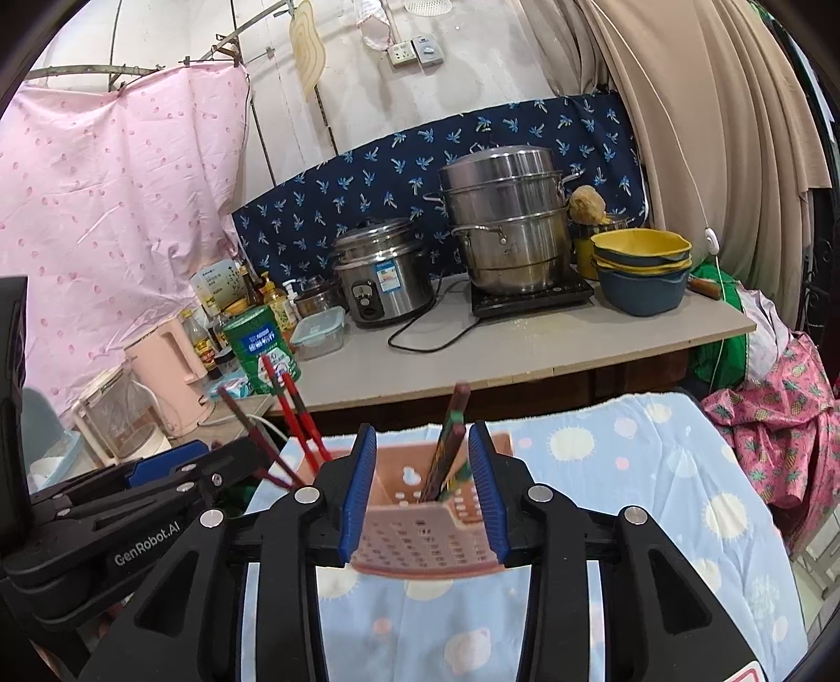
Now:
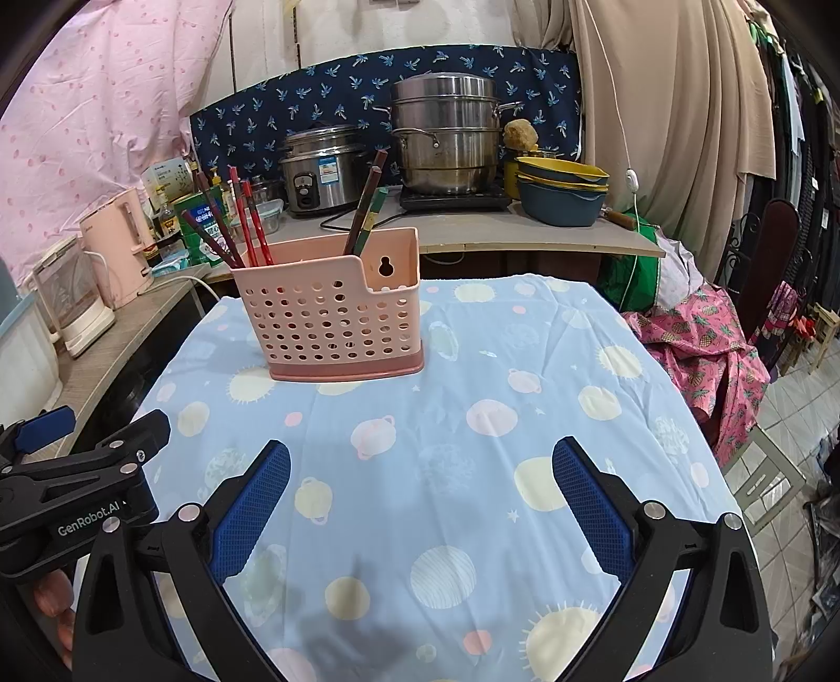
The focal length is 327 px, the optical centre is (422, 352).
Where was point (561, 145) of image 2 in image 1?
[628, 206]
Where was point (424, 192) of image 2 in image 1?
[497, 294]
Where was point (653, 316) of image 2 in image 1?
[745, 390]
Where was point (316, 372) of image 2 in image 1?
[404, 572]
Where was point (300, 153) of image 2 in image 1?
[354, 259]
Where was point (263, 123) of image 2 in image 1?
[310, 219]
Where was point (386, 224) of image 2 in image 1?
[461, 340]
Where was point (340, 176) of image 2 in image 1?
[403, 281]
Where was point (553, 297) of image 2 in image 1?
[656, 433]
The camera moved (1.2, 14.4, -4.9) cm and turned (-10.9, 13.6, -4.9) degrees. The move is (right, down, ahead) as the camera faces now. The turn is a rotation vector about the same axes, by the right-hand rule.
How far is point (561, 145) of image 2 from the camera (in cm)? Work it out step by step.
Match in image 1: (628, 206)
Lens distortion: too large to triangulate
Depth ~ 83.2 cm
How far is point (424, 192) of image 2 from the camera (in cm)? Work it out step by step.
Match in image 1: (497, 294)
Lens distortion: too large to triangulate
Depth ~ 75.7 cm
